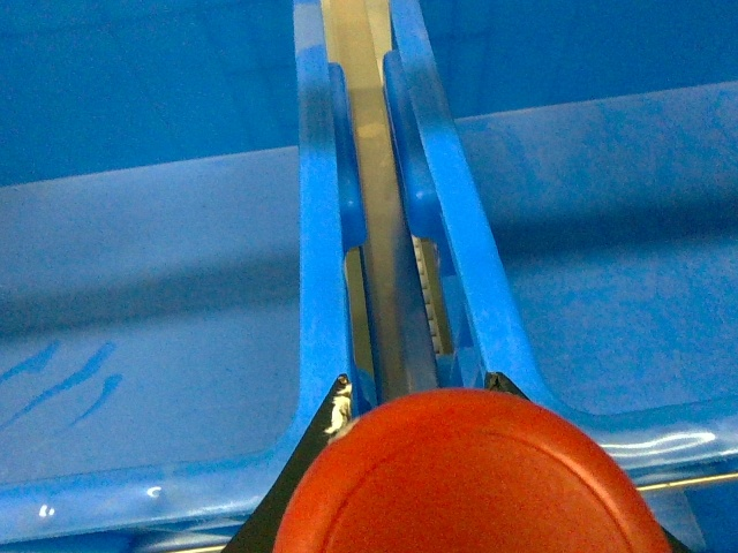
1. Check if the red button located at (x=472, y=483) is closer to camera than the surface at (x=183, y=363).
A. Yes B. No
A
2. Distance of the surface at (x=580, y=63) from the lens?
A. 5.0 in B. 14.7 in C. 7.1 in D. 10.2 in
B
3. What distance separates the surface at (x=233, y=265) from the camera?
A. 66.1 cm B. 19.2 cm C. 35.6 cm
C
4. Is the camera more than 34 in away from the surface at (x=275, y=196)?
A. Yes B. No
B
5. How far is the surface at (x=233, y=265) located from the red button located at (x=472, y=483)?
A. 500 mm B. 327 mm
B
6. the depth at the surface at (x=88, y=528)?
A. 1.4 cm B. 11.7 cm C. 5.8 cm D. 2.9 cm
B
